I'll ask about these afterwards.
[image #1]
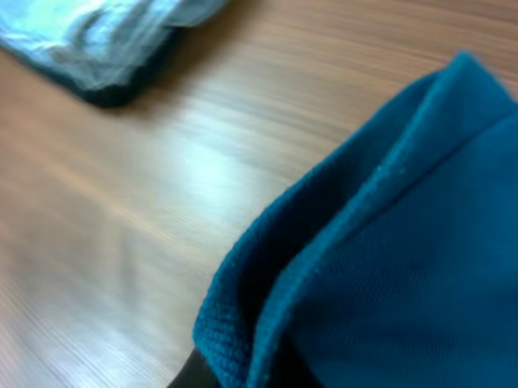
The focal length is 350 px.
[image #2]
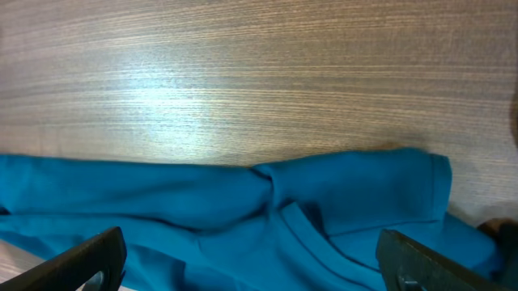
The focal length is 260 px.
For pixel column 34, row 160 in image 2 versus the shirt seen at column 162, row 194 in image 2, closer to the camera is the shirt seen at column 162, row 194 in image 2.
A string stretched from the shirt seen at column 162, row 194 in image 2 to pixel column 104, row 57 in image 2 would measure 19.5cm.
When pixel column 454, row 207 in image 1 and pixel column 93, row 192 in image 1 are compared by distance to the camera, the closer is pixel column 454, row 207 in image 1.
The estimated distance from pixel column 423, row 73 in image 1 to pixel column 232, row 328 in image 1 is 27.5cm.
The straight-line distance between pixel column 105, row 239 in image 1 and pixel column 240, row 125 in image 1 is 16.9cm.
